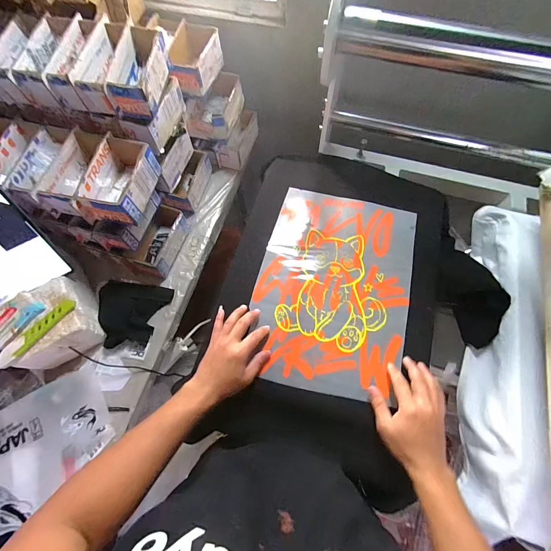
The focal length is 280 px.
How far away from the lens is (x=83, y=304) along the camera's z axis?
0.607m

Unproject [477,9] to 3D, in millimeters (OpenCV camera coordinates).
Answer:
(501, -661, 691)

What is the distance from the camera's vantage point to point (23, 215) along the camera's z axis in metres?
0.539

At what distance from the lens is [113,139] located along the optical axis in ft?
1.919

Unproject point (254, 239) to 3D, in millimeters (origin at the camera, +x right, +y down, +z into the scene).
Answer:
(-44, -76, 586)

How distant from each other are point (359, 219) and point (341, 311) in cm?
21.1

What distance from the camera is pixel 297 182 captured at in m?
0.653

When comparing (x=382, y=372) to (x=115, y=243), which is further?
(x=115, y=243)

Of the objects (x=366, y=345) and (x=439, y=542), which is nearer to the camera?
(x=439, y=542)

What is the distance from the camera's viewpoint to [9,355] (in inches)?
20.28

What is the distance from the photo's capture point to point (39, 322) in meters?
0.538

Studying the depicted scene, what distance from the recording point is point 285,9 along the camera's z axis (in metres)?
0.641

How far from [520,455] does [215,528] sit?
0.504 m

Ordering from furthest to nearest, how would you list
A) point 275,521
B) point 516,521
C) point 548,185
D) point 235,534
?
point 548,185, point 516,521, point 275,521, point 235,534

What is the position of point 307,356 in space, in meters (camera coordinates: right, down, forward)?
(0.057, 0.146, 0.501)

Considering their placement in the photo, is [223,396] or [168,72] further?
[168,72]

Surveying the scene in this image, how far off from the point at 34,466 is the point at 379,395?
654 mm

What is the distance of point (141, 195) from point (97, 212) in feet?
0.303

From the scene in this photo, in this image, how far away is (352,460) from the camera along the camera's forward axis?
45.4 centimetres

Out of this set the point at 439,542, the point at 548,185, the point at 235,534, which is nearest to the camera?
the point at 235,534

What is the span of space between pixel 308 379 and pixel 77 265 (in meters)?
0.569

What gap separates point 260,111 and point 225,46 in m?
0.174

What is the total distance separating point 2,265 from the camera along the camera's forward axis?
0.561 meters
